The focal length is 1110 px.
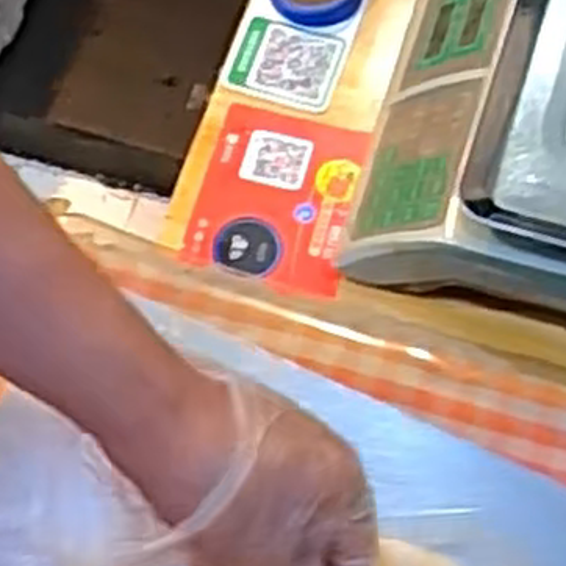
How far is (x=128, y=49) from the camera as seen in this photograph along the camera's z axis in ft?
5.43

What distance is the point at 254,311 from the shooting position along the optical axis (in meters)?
0.62

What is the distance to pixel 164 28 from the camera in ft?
5.57

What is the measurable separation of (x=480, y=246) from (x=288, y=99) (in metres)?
0.25

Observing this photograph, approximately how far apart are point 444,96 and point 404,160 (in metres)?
0.05

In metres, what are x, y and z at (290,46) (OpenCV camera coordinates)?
(0.006, -0.191, 0.914)

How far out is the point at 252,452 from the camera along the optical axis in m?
0.41

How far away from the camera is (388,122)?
2.737 feet

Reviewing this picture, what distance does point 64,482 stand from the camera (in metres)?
0.57

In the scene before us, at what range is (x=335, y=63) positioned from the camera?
907mm

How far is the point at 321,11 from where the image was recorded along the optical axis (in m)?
0.92

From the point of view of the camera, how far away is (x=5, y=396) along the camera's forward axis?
0.59 meters

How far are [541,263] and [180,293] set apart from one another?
0.24 metres

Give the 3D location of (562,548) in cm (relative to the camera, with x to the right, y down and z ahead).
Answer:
(14.3, 13.6, 55.9)

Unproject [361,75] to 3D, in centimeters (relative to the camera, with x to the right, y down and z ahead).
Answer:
(6.3, -16.4, 89.7)
